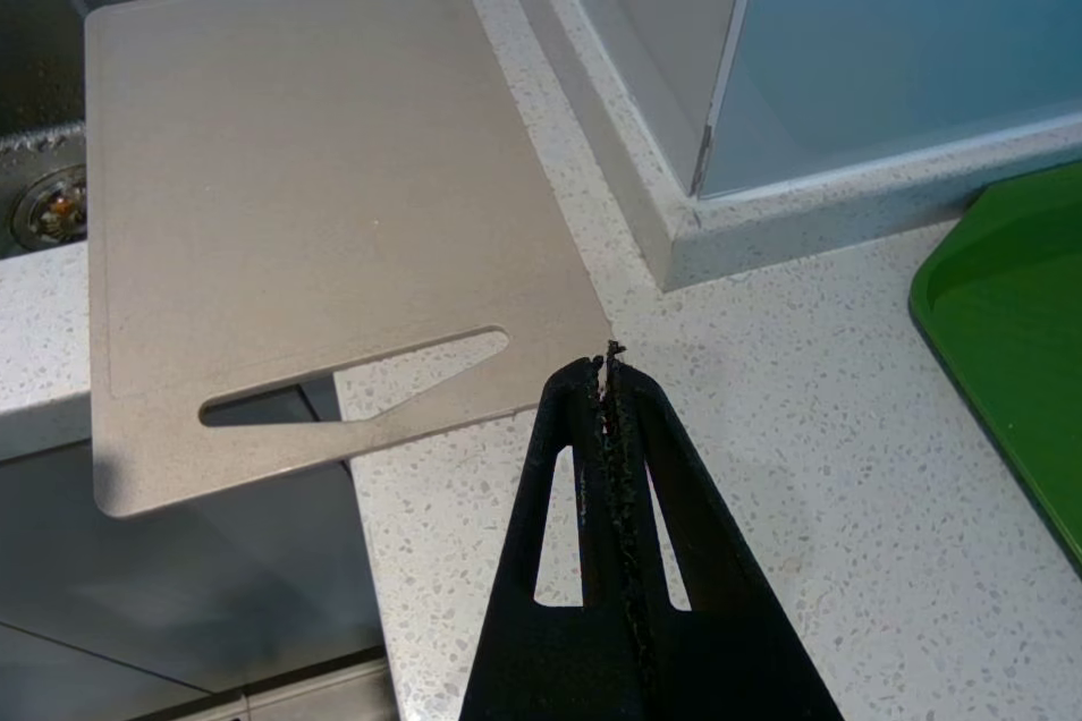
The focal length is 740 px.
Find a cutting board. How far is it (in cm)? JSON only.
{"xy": [329, 230], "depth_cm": 38.4}
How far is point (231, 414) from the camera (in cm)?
34.6
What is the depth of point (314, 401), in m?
0.350
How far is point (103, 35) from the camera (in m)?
0.465
